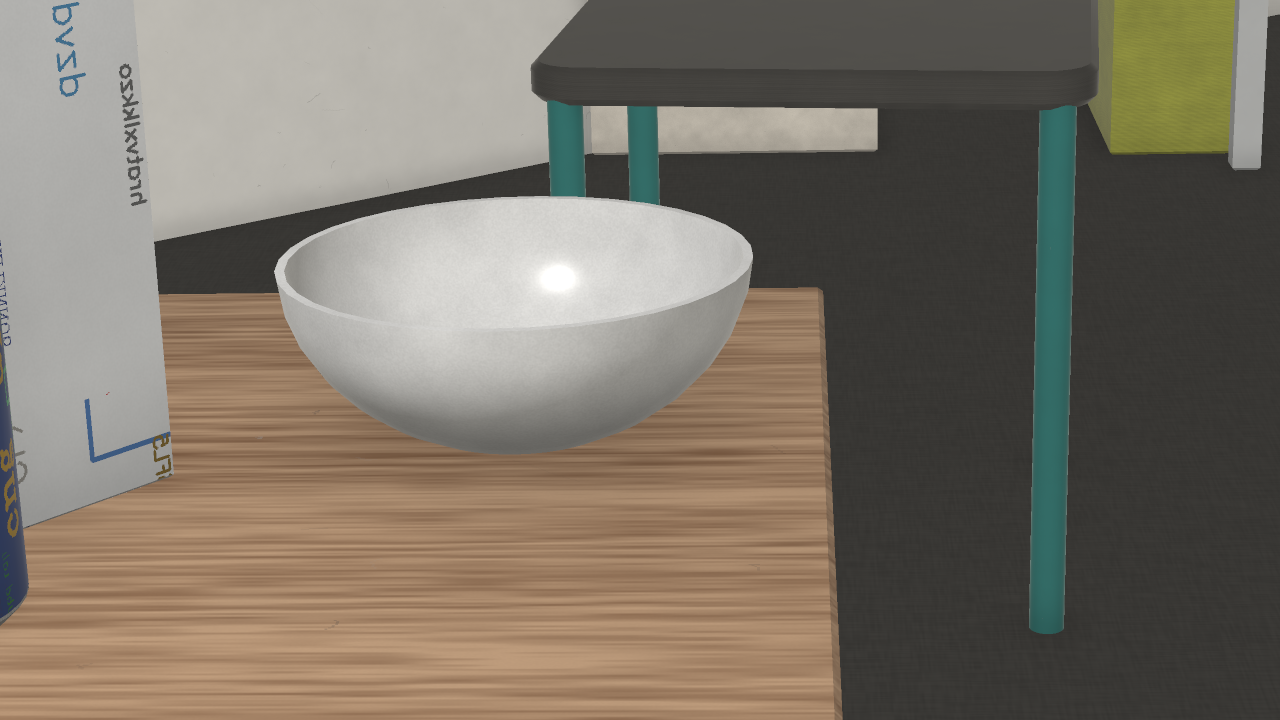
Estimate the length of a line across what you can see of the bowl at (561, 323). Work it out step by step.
Actual span ≈ 13.2 cm
Edge pixels: (293, 333), (737, 317)
Span in the image = √((737 − 293)² + (333 − 317)²) = 444 px
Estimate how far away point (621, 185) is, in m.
3.566
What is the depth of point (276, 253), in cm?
330.4
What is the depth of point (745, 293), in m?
0.833
